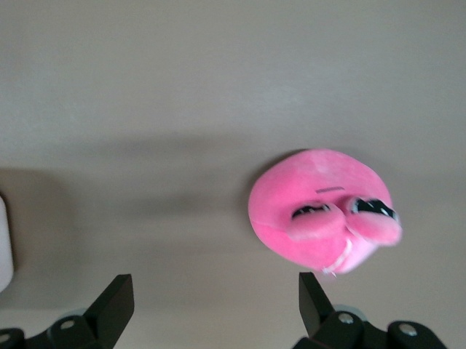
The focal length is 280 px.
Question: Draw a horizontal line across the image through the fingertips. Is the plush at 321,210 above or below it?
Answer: The plush at 321,210 appears above the fingertips in the image.

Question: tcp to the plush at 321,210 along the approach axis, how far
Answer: Around 12.8 cm to go.

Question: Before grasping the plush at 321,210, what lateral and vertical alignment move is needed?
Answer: Go 10.2 cm right and 0.9 cm up.

